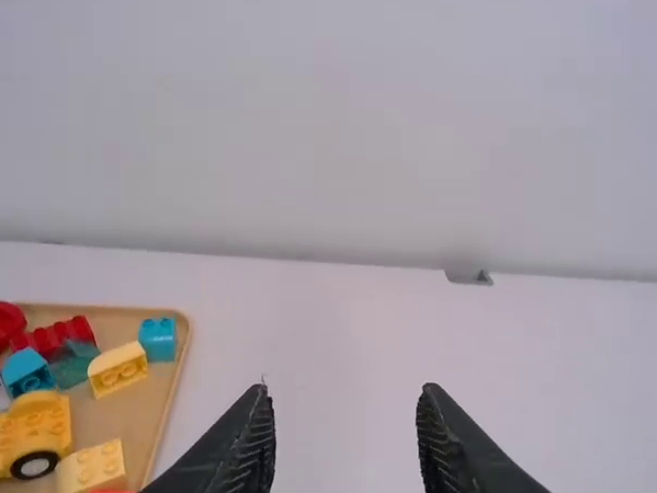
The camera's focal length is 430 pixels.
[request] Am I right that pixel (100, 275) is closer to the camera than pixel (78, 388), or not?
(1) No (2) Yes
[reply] (1) No
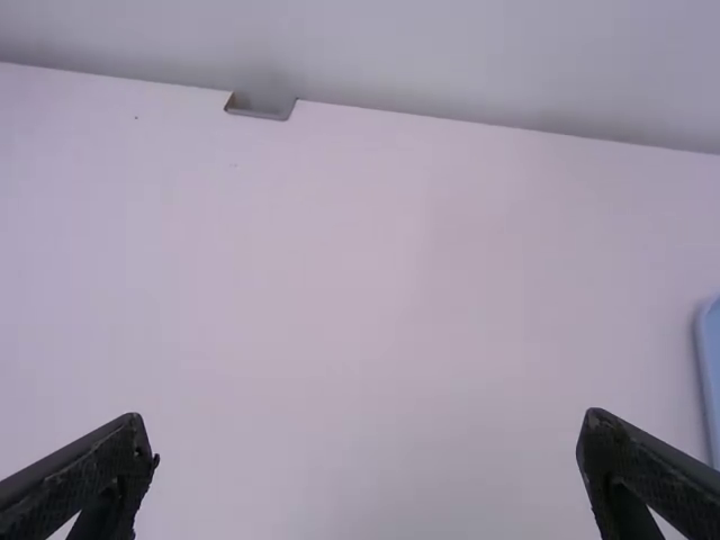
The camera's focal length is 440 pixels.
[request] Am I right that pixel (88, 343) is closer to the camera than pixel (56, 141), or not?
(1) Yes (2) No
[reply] (1) Yes
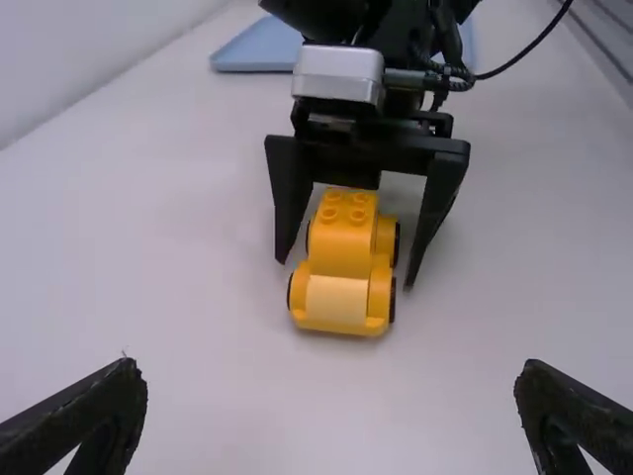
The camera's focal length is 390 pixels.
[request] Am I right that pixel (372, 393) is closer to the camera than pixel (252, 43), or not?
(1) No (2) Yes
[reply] (2) Yes
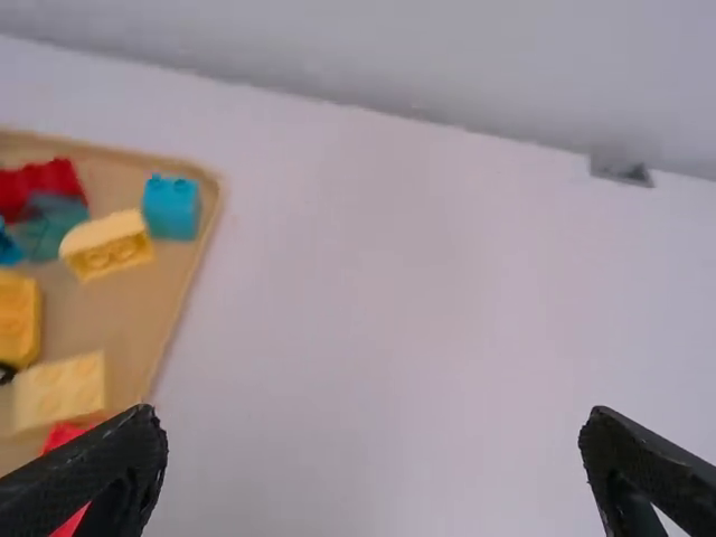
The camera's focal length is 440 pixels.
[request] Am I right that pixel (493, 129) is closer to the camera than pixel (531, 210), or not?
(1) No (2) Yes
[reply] (1) No
